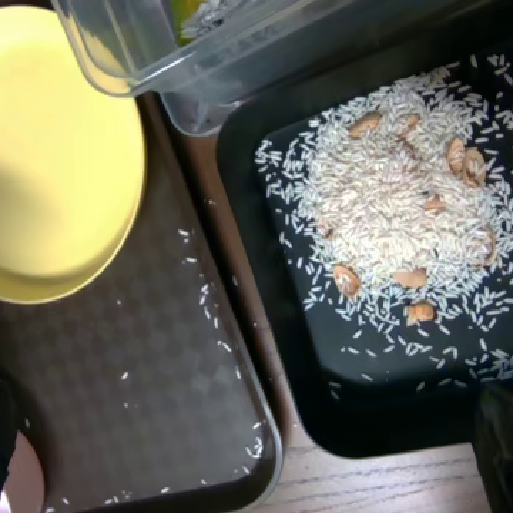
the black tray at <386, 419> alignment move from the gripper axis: Right by 0.082 m, then down by 0.119 m.
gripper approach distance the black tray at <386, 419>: 0.124 m.
